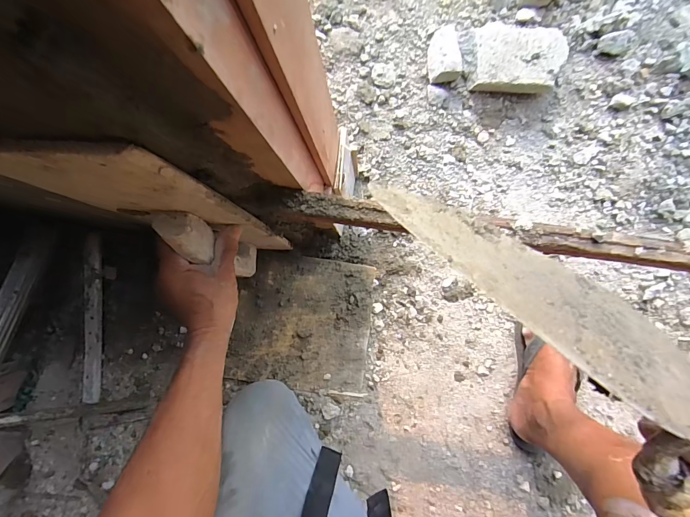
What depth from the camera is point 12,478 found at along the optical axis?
0.698m

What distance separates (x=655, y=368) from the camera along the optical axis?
13.4cm

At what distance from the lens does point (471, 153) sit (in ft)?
2.203

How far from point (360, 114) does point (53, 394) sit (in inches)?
31.01

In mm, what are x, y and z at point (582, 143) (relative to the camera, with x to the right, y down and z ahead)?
(443, -216, 665)

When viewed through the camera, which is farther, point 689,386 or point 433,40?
point 433,40

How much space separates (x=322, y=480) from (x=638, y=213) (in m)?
0.693

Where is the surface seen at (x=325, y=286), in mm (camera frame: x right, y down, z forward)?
(-36, 52, 652)

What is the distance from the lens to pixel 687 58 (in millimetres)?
622

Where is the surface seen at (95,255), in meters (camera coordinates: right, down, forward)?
(-0.474, -0.005, 0.675)

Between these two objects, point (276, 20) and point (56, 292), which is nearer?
point (276, 20)

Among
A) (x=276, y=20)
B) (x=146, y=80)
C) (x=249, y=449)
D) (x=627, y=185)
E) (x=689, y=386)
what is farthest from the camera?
(x=627, y=185)

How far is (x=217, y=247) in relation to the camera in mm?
412

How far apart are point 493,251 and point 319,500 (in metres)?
0.425

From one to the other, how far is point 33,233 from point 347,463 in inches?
27.74

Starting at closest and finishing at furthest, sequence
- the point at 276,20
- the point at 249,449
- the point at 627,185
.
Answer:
the point at 276,20
the point at 249,449
the point at 627,185

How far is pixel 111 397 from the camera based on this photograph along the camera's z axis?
68.0 centimetres

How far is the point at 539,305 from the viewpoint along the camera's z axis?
0.443 feet

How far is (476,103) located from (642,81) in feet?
0.987

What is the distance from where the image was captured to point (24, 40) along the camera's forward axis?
0.116 metres

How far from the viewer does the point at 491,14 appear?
0.672 metres

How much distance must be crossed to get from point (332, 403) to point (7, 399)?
588mm

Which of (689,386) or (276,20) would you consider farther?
(276,20)
